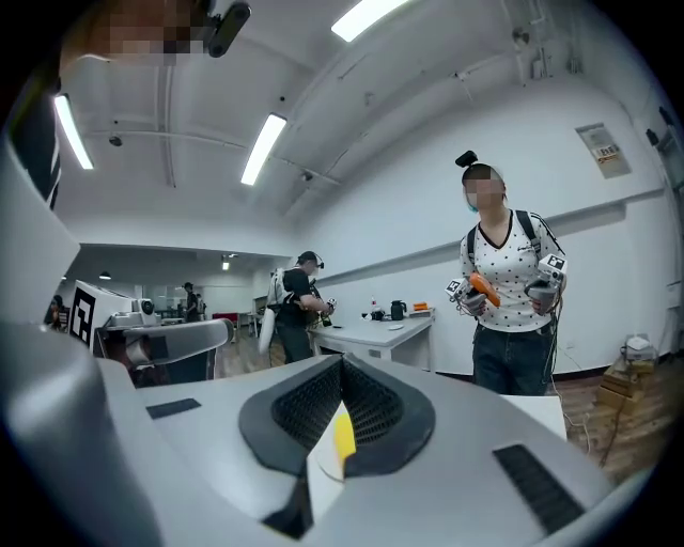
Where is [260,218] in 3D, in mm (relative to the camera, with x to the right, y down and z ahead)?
(-1777, -1193, 3177)

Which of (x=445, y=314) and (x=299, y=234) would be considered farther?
(x=299, y=234)

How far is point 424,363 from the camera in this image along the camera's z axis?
5.374 feet

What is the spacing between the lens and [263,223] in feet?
10.551

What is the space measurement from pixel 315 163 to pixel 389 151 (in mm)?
1234

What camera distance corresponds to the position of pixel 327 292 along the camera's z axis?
2.993 m

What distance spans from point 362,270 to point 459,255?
1306 millimetres

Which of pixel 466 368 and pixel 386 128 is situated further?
pixel 386 128

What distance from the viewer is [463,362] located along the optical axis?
1338 millimetres

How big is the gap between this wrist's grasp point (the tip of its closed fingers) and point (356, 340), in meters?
1.135

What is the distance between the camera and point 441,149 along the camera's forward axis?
1.399 metres

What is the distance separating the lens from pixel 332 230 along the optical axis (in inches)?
109.95

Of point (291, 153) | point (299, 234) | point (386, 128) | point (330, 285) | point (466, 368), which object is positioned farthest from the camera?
point (299, 234)

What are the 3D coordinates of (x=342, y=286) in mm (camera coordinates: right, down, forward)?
(0, 224, 2710)

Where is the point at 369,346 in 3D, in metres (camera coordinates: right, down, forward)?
(0.187, 0.514, 1.070)

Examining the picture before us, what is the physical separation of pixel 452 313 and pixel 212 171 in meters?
4.117

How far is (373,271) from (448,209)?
4.004 feet

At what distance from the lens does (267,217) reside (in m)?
3.294

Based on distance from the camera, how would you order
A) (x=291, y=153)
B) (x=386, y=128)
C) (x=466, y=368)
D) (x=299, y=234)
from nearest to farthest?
(x=466, y=368), (x=386, y=128), (x=291, y=153), (x=299, y=234)

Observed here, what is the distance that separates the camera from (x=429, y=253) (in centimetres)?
168.0

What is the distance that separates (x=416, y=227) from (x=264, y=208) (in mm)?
3143

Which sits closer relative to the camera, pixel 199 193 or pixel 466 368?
pixel 466 368

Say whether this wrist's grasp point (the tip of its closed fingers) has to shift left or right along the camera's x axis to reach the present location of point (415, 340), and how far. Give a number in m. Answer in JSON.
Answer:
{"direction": "right", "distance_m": 0.873}

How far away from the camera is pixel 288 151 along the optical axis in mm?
2071

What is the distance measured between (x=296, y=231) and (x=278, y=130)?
2505 mm

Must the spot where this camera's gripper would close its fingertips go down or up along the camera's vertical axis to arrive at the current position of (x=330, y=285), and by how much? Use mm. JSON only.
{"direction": "down", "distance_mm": 170}

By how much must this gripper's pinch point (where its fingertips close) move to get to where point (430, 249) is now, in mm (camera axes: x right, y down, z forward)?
(945, -312, 1492)
